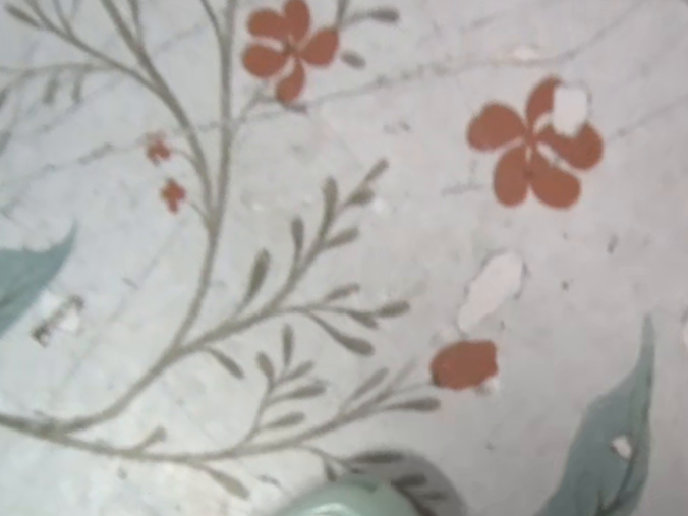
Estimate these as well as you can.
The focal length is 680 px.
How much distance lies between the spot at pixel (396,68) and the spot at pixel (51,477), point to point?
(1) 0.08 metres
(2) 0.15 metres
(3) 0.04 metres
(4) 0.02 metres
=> 1
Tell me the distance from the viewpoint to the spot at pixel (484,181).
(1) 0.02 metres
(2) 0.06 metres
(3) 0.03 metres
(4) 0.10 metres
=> 4
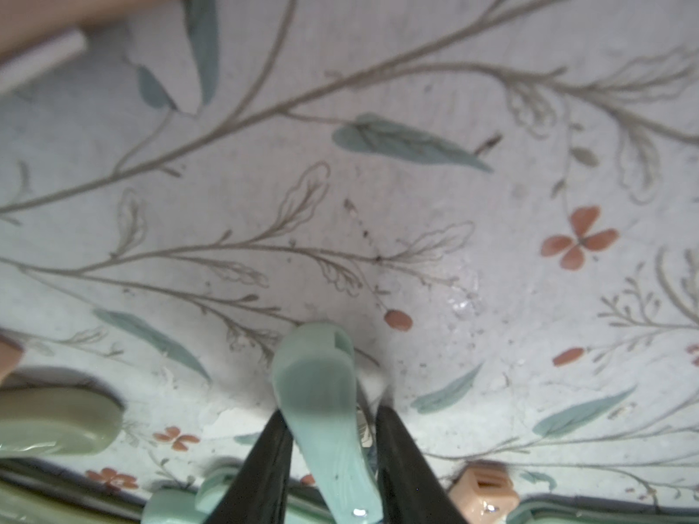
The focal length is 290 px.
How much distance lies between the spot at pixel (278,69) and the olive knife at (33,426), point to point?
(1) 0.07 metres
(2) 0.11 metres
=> 2
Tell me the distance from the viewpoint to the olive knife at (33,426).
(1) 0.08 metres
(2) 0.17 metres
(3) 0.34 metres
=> 1
